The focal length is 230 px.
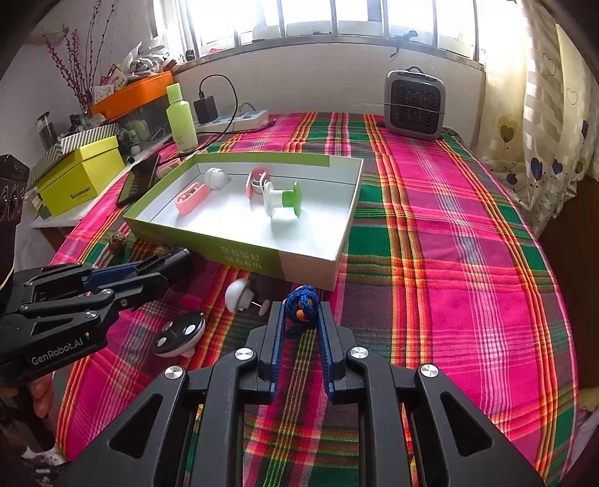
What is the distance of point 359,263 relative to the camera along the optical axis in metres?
0.181

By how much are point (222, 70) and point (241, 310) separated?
699 mm

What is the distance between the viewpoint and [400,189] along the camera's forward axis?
0.245 m

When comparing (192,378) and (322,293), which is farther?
(322,293)

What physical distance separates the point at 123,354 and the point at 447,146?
22.39 inches

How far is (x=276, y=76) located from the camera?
51.0 cm

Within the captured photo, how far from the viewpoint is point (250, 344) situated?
0.282 feet

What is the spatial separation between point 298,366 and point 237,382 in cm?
7.5

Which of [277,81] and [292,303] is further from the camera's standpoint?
[277,81]

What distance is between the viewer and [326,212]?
22.6cm

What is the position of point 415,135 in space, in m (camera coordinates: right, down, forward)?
(0.224, -0.221, 0.359)

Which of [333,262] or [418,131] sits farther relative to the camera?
[418,131]

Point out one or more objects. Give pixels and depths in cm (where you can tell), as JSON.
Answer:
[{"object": "blue-and-orange braided cord", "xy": [301, 302]}, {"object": "black-and-white disc", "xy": [180, 335], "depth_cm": 12.9}, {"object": "box", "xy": [307, 259], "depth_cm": 14.6}]

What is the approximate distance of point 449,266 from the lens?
168 millimetres

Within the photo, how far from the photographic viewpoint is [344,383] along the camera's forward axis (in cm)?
6.8

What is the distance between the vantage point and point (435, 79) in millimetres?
268

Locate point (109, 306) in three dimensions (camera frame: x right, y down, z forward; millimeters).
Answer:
(-105, 31, 94)

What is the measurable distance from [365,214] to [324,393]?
166 millimetres
